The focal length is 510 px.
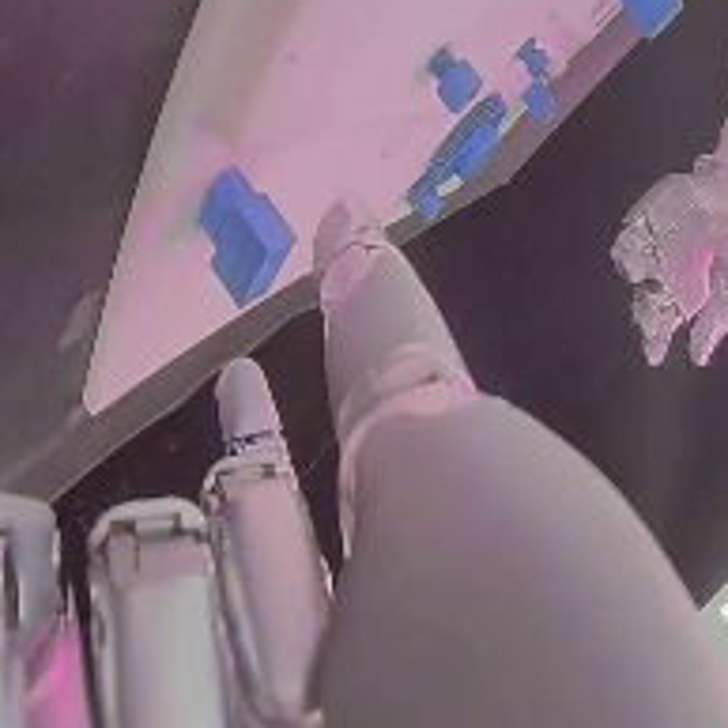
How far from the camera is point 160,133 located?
108 millimetres

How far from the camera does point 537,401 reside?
1.139 meters

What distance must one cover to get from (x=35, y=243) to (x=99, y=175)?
18 mm

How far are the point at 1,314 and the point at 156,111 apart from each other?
0.172ft

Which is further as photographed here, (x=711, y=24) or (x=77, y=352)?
(x=711, y=24)

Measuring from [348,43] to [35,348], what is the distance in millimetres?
104

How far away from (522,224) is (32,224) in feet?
3.569

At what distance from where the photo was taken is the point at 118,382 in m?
0.187

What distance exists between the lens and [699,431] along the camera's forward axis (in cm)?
110.3

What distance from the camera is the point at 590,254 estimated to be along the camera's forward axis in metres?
1.061

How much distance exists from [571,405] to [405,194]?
948 millimetres

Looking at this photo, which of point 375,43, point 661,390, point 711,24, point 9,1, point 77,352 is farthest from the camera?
point 661,390

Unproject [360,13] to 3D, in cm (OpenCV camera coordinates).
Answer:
(-0.1, -6.2, 10.4)

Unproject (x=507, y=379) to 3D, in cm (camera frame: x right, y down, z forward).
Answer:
(32.7, 2.3, 113.6)

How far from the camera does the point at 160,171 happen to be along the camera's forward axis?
0.373 ft

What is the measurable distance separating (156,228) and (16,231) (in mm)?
43

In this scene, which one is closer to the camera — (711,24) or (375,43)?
(375,43)

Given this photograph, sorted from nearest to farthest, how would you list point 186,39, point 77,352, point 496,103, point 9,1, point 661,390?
point 9,1, point 186,39, point 77,352, point 496,103, point 661,390

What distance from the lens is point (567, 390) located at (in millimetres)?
1134

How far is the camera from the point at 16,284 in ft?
0.337

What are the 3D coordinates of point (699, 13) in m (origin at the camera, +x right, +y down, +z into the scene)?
(0.530, -0.481, 0.663)

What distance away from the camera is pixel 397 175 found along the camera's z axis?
277mm

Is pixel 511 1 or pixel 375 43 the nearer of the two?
pixel 375 43
